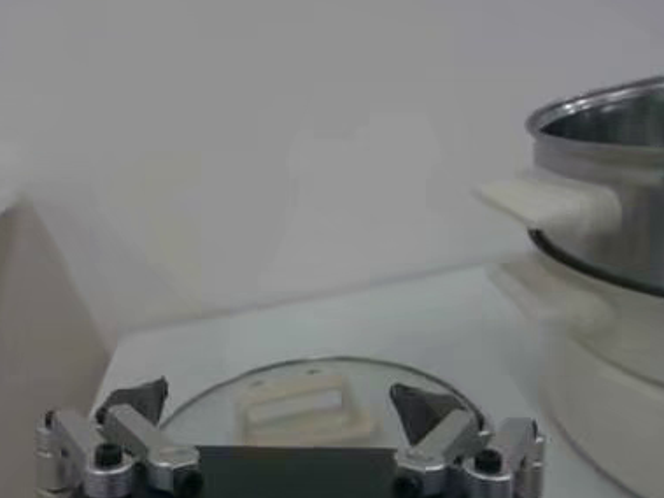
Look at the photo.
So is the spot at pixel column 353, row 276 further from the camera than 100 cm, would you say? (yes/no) No
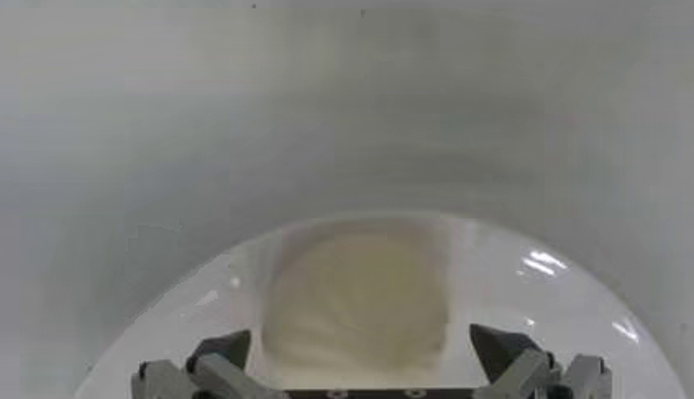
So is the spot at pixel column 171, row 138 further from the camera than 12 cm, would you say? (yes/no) Yes
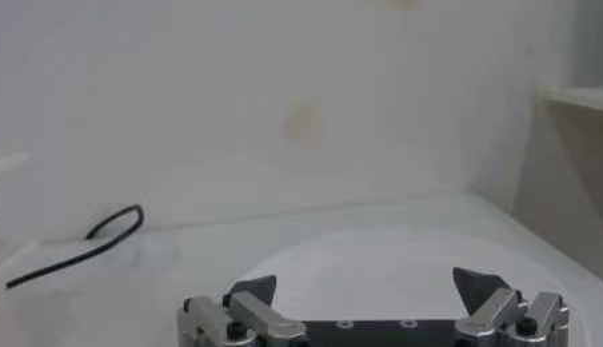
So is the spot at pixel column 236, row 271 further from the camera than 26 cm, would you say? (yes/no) Yes
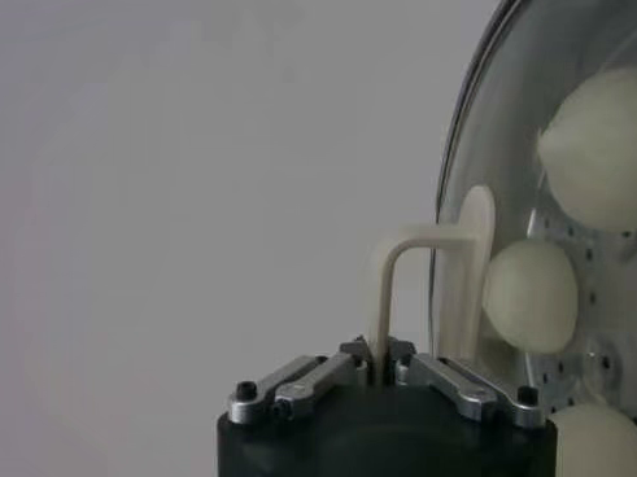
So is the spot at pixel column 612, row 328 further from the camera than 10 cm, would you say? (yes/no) Yes
